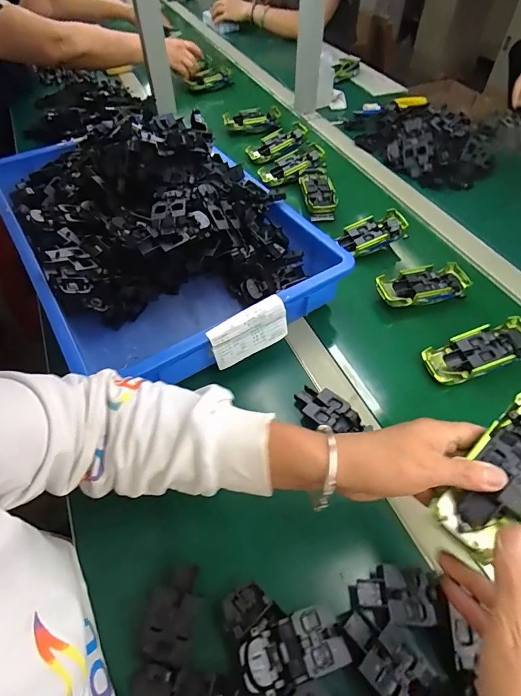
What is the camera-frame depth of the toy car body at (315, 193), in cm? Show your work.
Edge pixels: (312, 171), (327, 221)
Physical span parallel to the image plane ≈ 9.7 cm
Span in the image = sqrt((327 - 312)^2 + (221 - 171)^2) = 52 px
Focal length ≈ 390 px
Distance = focal length * physical span / span in the image = 390 * 9.7 / 52 = 72.7 cm
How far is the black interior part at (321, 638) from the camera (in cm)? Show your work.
Edge pixels: (309, 606), (332, 672)
Physical span parallel to the image plane ≈ 5.6 cm
Span in the image = sqrt((332 - 309)^2 + (672 - 606)^2) = 70 px
Distance = focal length * physical span / span in the image = 390 * 5.6 / 70 = 31.2 cm
